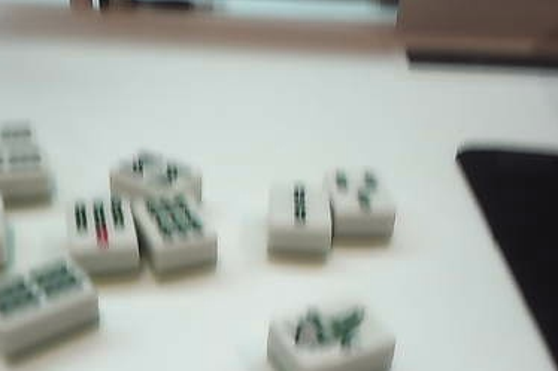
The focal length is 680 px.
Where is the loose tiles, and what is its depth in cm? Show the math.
Pixel: (91, 246)
Opposite edges: (69, 240), (136, 233)
Size in the image = sqrt((136 - 69)**2 + (240 - 233)**2) = 67 px
Real size ~ 3.1 cm
Distance = focal length * real size / size in the image = 680 * 3.1 / 67 = 31.5 cm
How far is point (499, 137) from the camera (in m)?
0.482
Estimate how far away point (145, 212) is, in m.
0.342
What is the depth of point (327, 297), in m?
0.326
